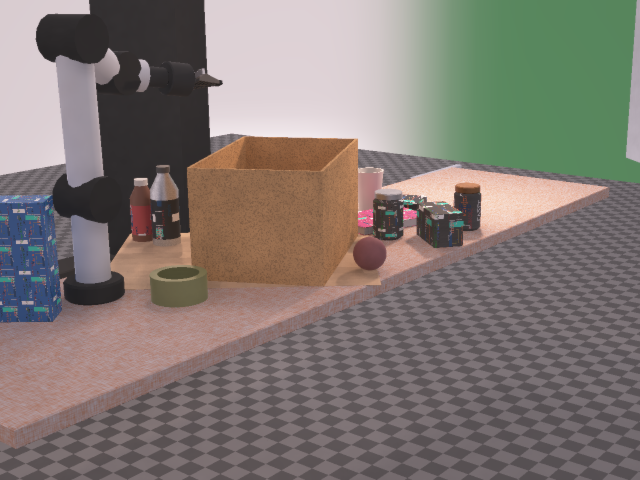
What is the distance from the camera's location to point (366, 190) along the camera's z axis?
2.369 m

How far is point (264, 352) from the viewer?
3.437m

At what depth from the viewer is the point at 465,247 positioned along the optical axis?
6.864ft

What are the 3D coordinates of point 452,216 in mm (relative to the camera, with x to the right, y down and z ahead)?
(282, -50, 2065)

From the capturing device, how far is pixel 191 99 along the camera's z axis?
315.7cm

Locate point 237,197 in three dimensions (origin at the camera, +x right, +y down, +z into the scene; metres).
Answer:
(-0.154, -0.079, 1.813)

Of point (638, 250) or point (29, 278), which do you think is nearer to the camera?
point (29, 278)

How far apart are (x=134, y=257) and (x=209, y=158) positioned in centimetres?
28.1

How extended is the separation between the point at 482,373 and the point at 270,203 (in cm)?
164.3

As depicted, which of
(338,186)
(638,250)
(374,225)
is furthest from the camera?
(638,250)

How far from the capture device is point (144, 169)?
3301 millimetres

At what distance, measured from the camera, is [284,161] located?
2.167 metres

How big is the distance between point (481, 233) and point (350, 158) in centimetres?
36.8

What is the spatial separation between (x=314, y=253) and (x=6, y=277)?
549 millimetres

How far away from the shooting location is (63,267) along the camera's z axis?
3366mm

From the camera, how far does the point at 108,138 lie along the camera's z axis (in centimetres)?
339.0

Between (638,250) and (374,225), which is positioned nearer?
(374,225)
